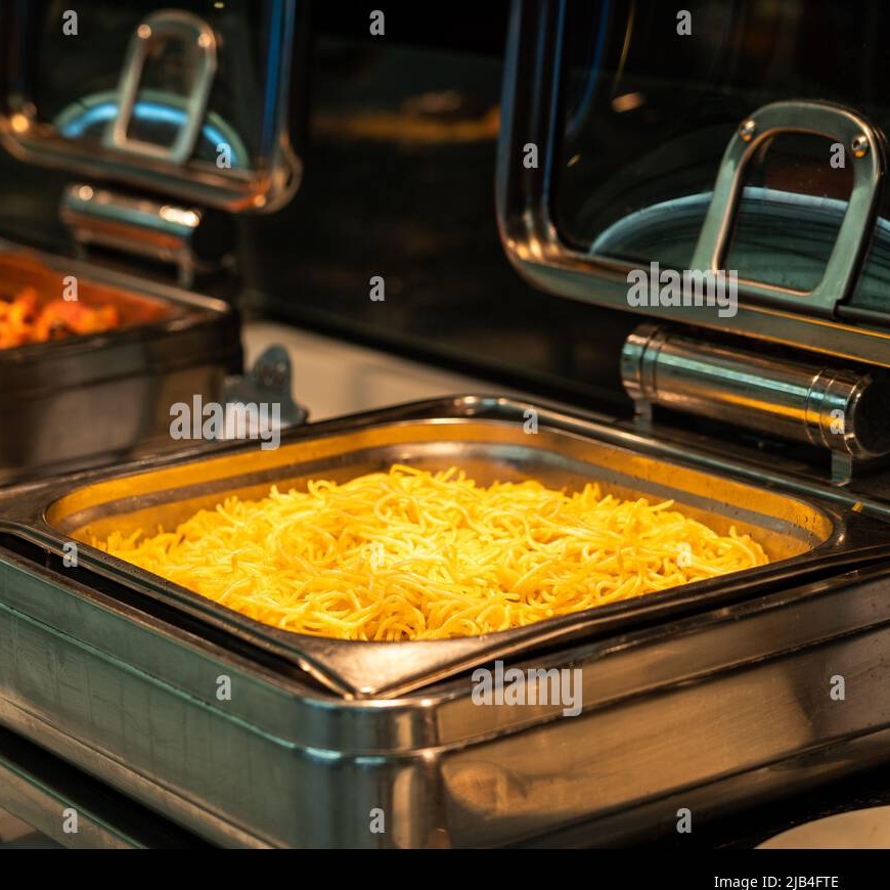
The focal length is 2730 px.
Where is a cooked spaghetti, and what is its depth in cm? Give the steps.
Location: (429, 555)
Opposite edges: (99, 545), (764, 550)
Span in the image = √((764 − 99)² + (550 − 545)²) = 665 px
True span ≈ 35.6 cm
Depth = focal length × true span / span in the image = 2730 × 35.6 / 665 = 146.1 cm
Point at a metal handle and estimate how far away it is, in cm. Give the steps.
Location: (854, 213)
Opposite edges: (769, 298), (825, 104)
Span in the image = √((825 − 769)² + (298 − 104)²) = 202 px
True span ≈ 11.1 cm
Depth = focal length × true span / span in the image = 2730 × 11.1 / 202 = 150.0 cm
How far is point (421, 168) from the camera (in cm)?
207.6
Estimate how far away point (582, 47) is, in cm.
165.9
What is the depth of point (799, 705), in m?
1.354
